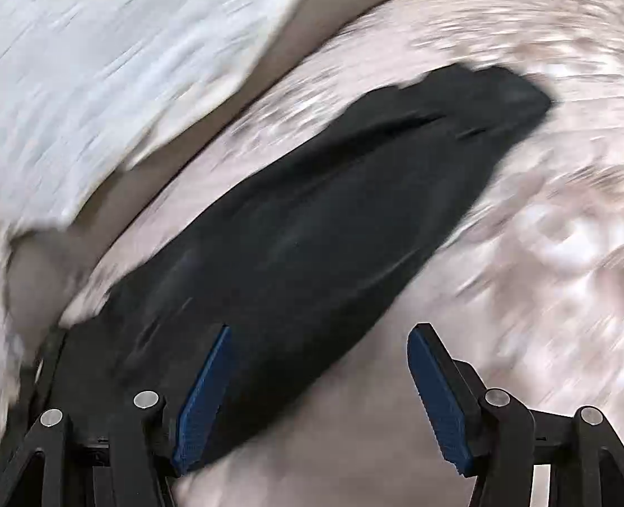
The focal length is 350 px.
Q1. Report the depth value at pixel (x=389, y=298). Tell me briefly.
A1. Maybe 173 mm.

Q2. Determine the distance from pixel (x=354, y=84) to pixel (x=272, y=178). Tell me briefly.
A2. Around 160 mm, point to point.

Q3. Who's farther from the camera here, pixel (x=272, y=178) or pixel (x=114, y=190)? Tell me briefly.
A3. Probably pixel (x=114, y=190).

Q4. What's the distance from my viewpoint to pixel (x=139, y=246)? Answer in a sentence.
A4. It's about 407 mm away.

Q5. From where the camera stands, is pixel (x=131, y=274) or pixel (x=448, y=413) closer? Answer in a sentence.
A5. Pretty sure it's pixel (x=448, y=413).

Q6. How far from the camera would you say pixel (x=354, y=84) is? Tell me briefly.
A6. 319 mm from the camera.

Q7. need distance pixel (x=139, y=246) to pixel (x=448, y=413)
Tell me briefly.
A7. ~422 mm

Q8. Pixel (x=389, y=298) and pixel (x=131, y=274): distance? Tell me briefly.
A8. Around 256 mm, point to point.

